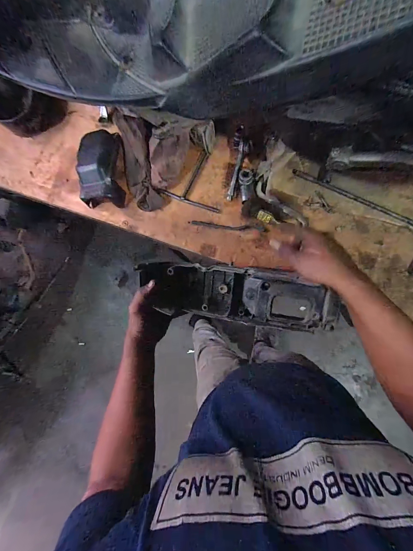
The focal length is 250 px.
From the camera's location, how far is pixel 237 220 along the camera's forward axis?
56.9cm

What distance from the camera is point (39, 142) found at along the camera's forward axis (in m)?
0.658

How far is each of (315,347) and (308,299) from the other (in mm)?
825

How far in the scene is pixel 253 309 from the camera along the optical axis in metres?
0.462

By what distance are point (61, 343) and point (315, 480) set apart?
6.436 ft

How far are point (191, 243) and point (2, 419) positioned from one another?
5.658ft

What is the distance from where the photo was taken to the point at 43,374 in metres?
1.662

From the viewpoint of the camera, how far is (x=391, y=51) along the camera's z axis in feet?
0.700

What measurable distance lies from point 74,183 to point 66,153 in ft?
0.300

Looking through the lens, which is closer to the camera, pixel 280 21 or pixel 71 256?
pixel 280 21

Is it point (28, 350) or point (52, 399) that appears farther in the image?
point (52, 399)

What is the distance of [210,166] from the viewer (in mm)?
607

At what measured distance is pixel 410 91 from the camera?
22.1 cm

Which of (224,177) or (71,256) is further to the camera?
(71,256)

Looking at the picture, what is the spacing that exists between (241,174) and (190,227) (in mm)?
161

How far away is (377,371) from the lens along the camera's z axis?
13.81 inches

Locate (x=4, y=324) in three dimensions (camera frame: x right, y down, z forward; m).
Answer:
(-1.130, 0.272, 1.409)

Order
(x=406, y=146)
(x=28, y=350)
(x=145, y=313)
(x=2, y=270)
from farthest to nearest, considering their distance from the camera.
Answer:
1. (x=28, y=350)
2. (x=2, y=270)
3. (x=145, y=313)
4. (x=406, y=146)

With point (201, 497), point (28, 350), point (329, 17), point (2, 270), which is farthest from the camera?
point (28, 350)

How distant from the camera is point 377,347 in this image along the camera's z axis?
1.125ft

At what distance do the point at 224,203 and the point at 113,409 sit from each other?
0.459 meters

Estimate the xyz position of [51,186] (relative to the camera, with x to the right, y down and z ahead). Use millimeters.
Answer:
(-401, -231, 650)

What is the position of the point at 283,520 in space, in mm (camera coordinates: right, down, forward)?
(53, 169, 174)
